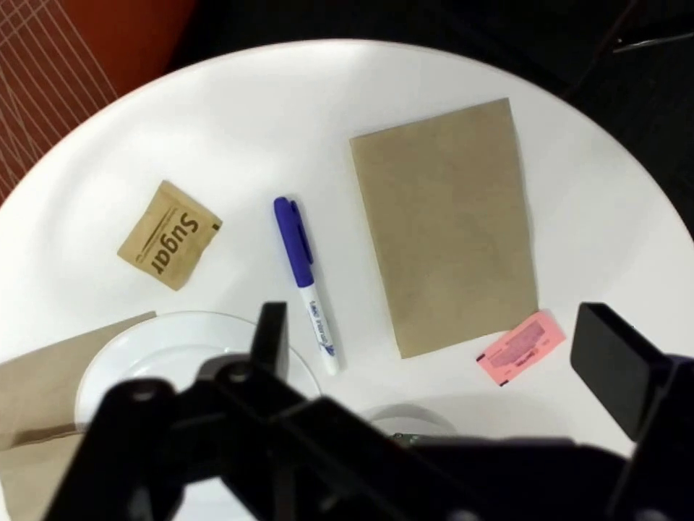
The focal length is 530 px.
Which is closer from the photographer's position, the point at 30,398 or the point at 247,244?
the point at 247,244

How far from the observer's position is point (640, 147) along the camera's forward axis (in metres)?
1.148

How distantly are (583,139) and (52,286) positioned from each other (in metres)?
0.377

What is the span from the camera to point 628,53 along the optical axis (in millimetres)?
1087

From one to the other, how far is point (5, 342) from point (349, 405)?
0.844 ft

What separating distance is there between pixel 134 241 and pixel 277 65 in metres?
0.152

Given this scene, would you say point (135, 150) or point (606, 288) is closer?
point (135, 150)

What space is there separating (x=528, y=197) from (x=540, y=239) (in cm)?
3.2

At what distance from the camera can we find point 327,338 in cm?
38.3

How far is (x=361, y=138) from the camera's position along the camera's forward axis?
1.139ft

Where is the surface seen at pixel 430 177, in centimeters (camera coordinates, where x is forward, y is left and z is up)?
(35.8, -5.6, 5.5)

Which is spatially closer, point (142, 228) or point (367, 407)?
point (142, 228)

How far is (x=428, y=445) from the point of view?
3.75 inches

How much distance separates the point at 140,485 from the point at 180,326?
0.310 m

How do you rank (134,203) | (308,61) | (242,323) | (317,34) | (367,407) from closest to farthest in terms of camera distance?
(308,61) < (134,203) < (242,323) < (367,407) < (317,34)

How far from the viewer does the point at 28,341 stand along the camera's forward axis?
14.90 inches

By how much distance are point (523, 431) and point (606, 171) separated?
20.9 centimetres

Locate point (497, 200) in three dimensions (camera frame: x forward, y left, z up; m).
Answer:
(0.366, -0.103, 0.041)

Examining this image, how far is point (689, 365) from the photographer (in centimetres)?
12.2

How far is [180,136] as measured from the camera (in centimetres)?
34.0

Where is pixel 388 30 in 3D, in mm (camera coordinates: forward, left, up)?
(1055, -82, 455)

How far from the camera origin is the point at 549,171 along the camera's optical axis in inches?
14.31

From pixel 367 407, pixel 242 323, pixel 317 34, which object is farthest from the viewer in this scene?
pixel 317 34
